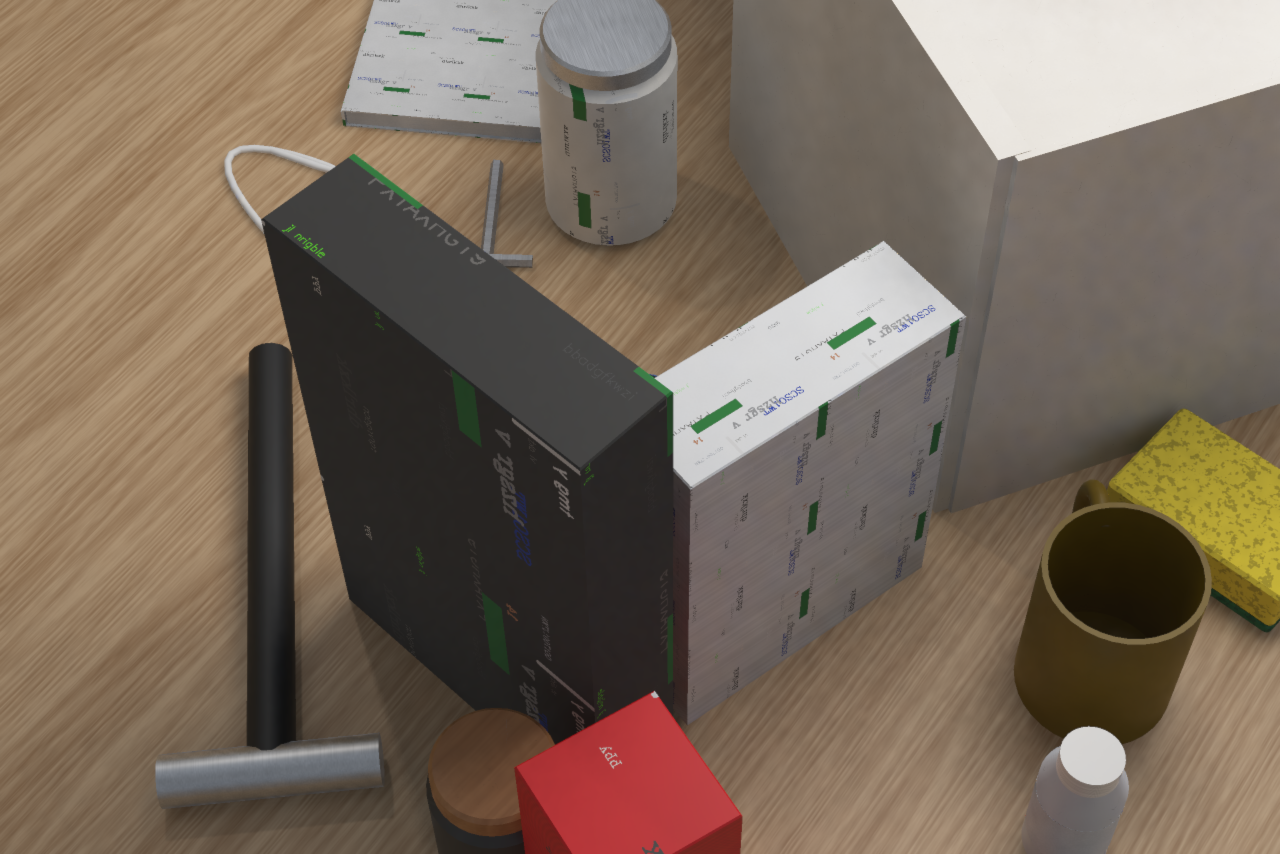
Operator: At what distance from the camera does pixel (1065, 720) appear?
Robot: around 105.9 cm
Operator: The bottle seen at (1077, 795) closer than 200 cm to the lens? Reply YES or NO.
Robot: YES
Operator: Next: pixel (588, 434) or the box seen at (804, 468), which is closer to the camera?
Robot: pixel (588, 434)
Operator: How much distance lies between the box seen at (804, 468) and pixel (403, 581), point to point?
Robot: around 21.5 cm
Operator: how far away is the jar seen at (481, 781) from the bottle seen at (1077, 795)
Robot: around 27.6 cm
